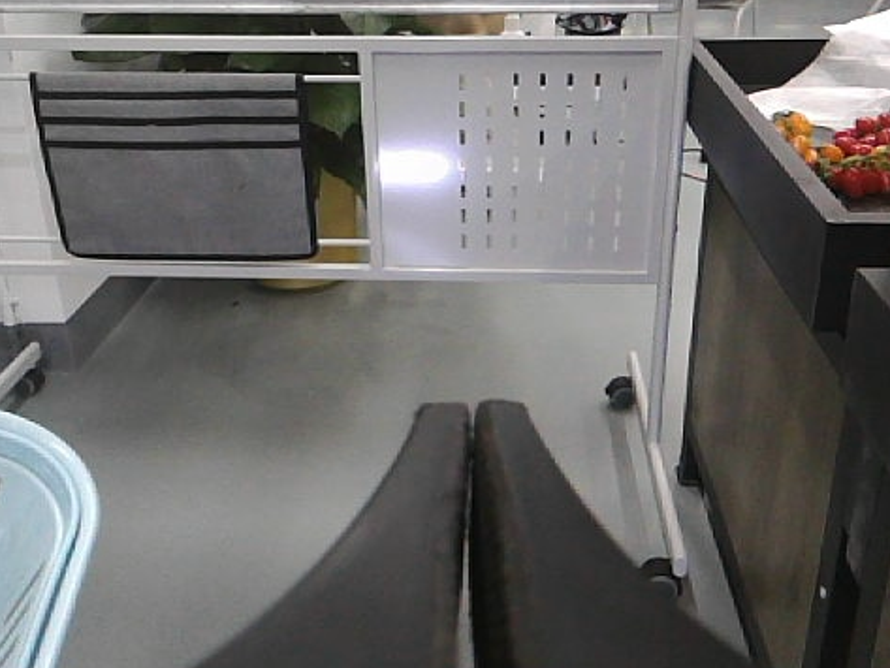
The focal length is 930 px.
<question>For the grey fabric pocket, is its width over 0.6 m?
(1) No
(2) Yes</question>
<answer>(1)</answer>
